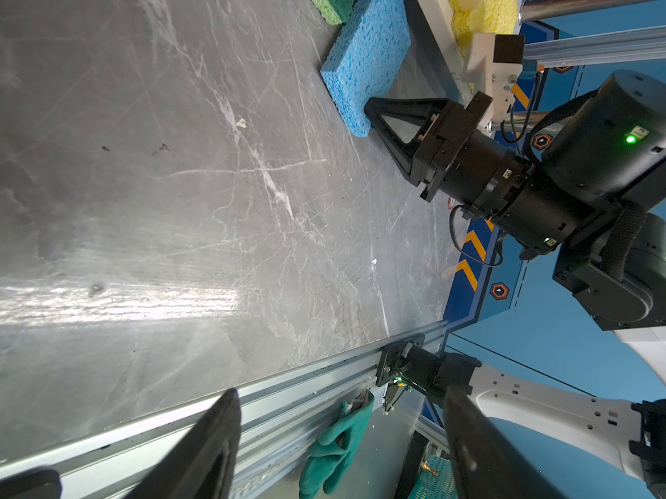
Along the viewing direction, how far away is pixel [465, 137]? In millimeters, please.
209 mm
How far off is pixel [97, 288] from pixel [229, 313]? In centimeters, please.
8.8 cm
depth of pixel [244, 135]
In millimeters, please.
199 mm
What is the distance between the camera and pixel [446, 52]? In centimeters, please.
28.1 cm
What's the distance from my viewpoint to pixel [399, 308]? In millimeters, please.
504 mm
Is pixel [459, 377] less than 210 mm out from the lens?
No
